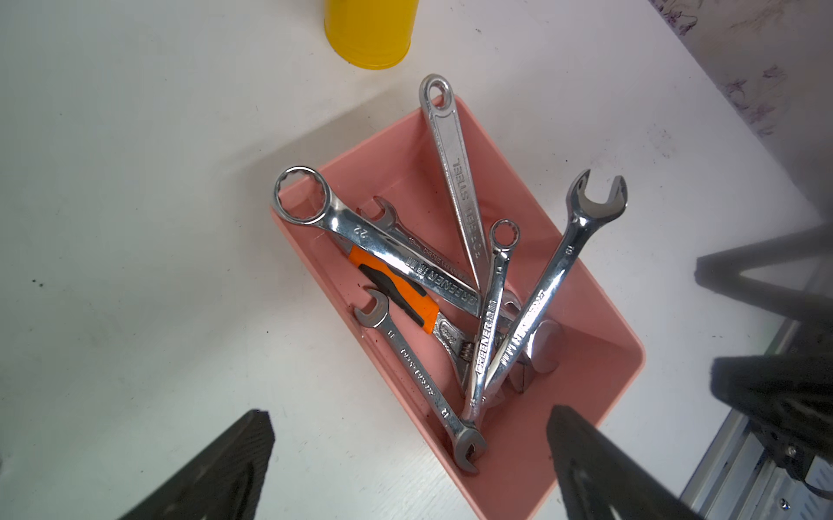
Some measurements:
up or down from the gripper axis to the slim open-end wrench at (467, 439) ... down
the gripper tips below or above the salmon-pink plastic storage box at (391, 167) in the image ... below
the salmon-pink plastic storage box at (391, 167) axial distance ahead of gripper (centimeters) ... 20
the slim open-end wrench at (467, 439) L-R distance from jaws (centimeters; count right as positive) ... 4
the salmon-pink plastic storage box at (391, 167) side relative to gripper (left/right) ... left
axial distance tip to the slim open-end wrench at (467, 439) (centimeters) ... 8
